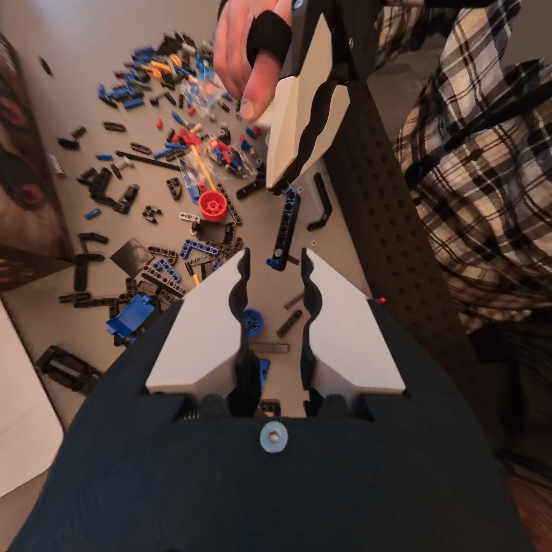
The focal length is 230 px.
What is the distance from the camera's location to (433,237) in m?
0.327

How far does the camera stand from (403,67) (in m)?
1.311

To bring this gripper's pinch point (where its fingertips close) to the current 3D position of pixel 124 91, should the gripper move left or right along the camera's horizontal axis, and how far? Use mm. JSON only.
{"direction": "left", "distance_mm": 179}

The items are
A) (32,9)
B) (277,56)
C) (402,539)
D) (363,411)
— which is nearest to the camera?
(402,539)

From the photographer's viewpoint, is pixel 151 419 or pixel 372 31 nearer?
pixel 151 419

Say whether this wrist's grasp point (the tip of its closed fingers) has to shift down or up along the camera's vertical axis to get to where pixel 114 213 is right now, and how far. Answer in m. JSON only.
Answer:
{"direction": "up", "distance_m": 0.054}

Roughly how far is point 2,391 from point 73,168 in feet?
0.768

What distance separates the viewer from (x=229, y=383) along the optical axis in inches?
2.83

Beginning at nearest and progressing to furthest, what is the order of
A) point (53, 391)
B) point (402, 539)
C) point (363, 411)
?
point (402, 539) → point (363, 411) → point (53, 391)

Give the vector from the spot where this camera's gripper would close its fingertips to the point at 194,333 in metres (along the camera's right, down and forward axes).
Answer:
(-0.028, 0.035, -0.073)

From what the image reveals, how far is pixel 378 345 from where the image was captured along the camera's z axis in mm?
74

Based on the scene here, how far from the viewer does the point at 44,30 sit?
272 mm

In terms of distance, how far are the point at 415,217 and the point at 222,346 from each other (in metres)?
0.322

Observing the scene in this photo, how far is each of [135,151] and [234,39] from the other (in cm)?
16.9

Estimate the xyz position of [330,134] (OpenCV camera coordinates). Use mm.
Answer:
(43, -112, 183)

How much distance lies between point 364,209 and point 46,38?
0.427 meters

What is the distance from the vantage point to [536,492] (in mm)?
419

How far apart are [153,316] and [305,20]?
0.262 m

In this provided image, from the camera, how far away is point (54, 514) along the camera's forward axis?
0.138 feet

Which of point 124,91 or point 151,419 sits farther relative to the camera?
point 124,91

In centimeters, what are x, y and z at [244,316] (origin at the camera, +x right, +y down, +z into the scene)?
(-3.4, 4.5, 25.2)

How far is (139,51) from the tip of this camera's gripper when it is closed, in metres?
0.335

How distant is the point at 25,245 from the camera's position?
0.615ft

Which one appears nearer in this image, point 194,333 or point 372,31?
point 194,333

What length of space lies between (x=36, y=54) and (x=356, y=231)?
16.86 inches

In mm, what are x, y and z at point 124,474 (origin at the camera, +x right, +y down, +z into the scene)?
(-29, 38, 44)

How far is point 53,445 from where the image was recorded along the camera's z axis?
218 mm
